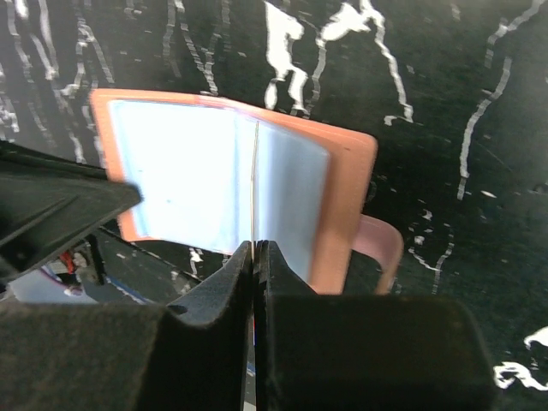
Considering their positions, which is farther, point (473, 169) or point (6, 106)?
point (6, 106)

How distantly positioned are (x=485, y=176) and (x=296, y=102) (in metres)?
0.087

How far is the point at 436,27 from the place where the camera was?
120 millimetres

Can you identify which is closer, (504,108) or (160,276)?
(504,108)

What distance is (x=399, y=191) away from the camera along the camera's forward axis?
15.3 centimetres

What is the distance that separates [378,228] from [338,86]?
0.228 feet

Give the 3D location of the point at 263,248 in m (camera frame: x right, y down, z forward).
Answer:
(-0.005, 0.016, 0.138)

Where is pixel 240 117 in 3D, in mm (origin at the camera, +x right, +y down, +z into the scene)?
(-17, -46, 169)

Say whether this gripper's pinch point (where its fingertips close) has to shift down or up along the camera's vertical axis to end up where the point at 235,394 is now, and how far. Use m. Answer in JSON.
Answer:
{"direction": "down", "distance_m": 0.030}

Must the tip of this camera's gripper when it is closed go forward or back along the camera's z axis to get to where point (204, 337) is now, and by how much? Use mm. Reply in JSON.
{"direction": "back", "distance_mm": 101}

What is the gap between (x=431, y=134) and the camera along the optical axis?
0.136 m

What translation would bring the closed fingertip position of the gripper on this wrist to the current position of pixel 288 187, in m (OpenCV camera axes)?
(0.015, -0.028, 0.022)

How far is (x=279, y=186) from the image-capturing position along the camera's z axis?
17.4cm

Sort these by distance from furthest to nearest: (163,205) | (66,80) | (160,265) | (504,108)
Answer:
(160,265)
(66,80)
(163,205)
(504,108)

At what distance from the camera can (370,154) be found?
0.150 m

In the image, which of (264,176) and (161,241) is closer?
(264,176)

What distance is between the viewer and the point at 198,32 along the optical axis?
0.571 feet

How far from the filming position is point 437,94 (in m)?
0.129

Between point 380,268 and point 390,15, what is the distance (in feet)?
0.379

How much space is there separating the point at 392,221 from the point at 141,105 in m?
0.142

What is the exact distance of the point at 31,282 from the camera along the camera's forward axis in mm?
545

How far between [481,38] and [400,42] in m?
0.027

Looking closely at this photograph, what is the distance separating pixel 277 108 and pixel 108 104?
92 millimetres

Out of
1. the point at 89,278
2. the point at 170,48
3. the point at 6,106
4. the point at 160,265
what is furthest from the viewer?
the point at 89,278

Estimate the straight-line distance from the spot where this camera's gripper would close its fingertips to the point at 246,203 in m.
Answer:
0.048

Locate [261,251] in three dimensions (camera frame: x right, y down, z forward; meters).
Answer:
(-0.005, 0.017, 0.136)

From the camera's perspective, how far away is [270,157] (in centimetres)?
17.0
